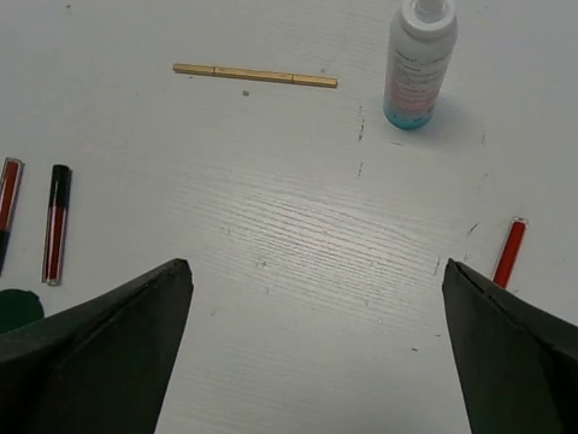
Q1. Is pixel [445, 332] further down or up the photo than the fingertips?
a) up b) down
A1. b

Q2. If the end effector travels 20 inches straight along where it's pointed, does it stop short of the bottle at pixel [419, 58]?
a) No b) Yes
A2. a

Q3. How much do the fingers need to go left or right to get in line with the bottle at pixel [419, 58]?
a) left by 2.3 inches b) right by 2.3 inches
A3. b

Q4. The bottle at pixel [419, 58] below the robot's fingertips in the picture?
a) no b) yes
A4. a

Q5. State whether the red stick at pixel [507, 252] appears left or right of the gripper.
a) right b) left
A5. a

